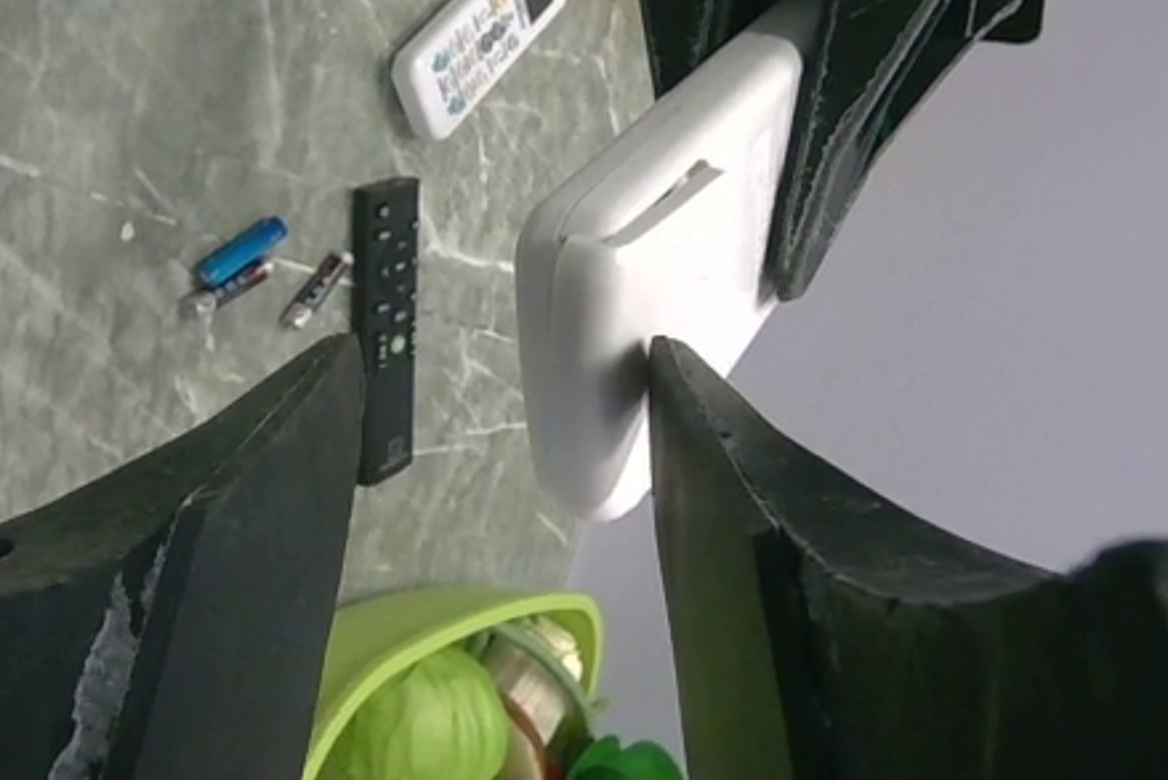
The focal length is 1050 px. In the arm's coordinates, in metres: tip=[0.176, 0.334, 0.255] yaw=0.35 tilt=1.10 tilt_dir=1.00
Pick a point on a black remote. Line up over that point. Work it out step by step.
Black remote: pixel (389, 208)
Spot straight below the gripper: (498, 365)
Gap right in the image ≈ 0.243 m, after correcting for the viewing angle (in raw pixels, the point is left of the landing spot)
Gap up in the image ≈ -0.072 m, after correcting for the viewing angle (in raw pixels, the point is above the landing spot)
Image right, in the arm's axes = (cos(yaw), sin(yaw)) = (cos(0.35), sin(0.35)) = (0.939, 0.343)
Image up, in the arm's axes = (-sin(yaw), cos(yaw)) = (-0.343, 0.939)
Move = gap right × image right + gap up × image up = 0.243 × (0.939, 0.343) + (-0.072) × (-0.343, 0.939) = (0.253, 0.016) m
Target = tip + move = (0.176, 0.334) + (0.253, 0.016) = (0.429, 0.350) m
Length of the move = √(0.253² + 0.016²) = 0.254 m
Lined up to begin with (within 0.02 m)? 0.254 ≥ 0.02, so no
